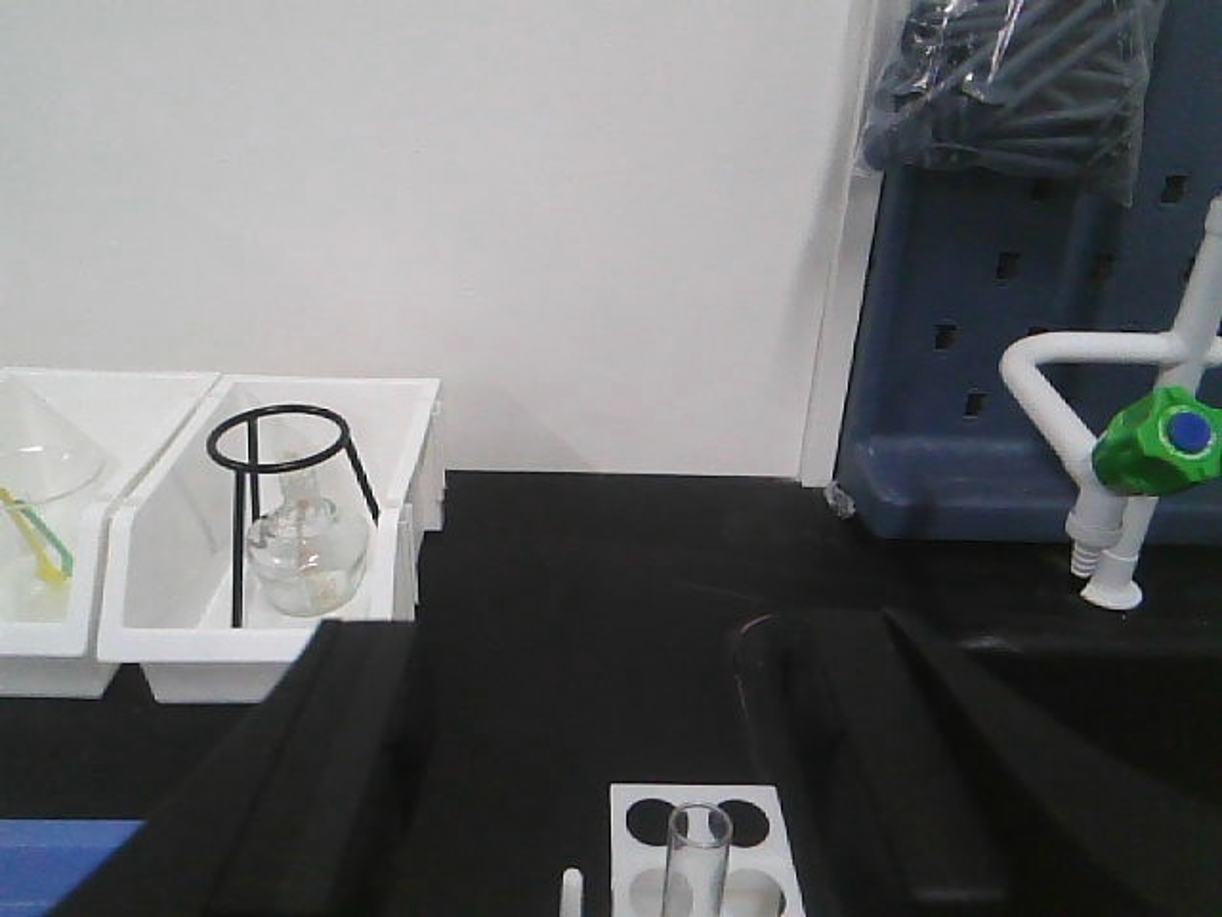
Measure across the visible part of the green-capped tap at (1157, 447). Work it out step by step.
Physical size ~ 4.6 cm
Edge pixels: (1157, 388), (1157, 495)
Size in pixels = 495 - 388 = 107 px
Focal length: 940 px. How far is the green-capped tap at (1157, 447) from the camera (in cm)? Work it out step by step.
Depth = focal length * physical size / size in pixels = 940 * 4.6 / 107 = 40.4 cm
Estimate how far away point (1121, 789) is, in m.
0.07
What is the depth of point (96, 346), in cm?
73.5
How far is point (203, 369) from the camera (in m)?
0.74
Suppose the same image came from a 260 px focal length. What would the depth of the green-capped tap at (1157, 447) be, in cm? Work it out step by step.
Depth = focal length * physical size / size in pixels = 260 * 4.6 / 107 = 11.2 cm
